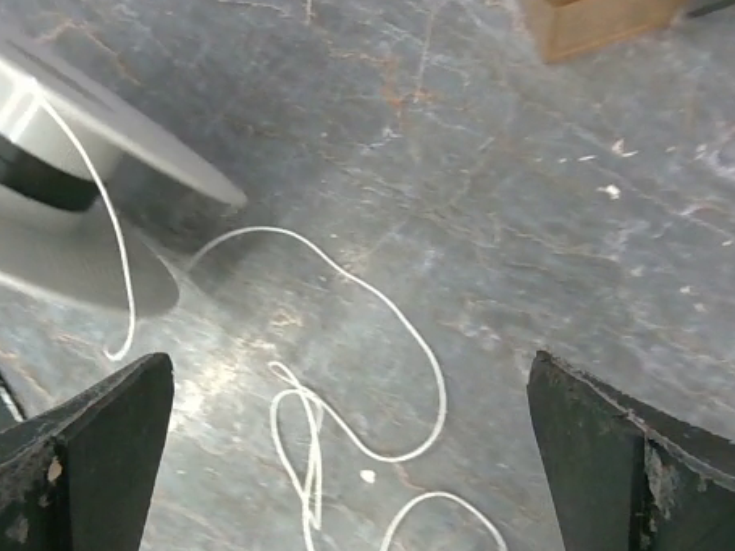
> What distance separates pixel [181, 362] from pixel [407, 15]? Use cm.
25.0 cm.
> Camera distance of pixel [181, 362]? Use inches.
14.7 in.
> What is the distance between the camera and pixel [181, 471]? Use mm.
360 mm.
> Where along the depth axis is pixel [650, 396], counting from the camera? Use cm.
32.4 cm.
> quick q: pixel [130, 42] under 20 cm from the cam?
Nope.
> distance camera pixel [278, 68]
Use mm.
397 mm.
